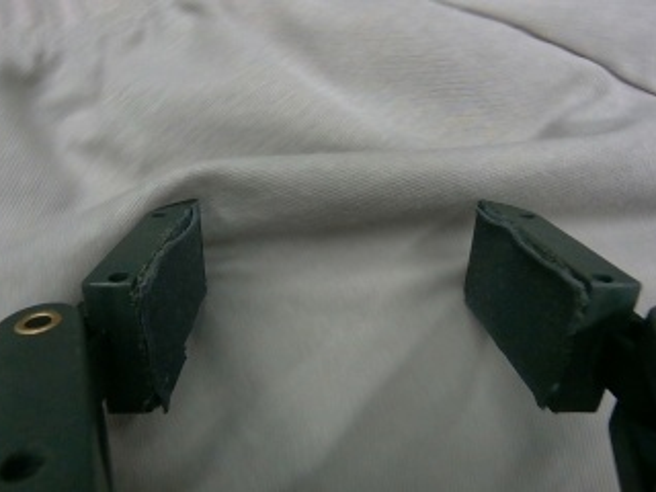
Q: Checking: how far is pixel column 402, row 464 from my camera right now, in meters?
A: Depth: 0.108 meters.
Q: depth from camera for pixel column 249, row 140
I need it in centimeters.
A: That's 15.1 centimeters.
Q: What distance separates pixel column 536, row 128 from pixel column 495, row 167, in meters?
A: My estimate is 0.042 meters.
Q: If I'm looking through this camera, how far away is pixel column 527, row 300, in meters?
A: It's about 0.090 meters away.
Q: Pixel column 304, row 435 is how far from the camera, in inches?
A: Roughly 4.2 inches from the viewpoint.
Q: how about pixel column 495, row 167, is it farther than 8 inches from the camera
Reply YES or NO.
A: NO
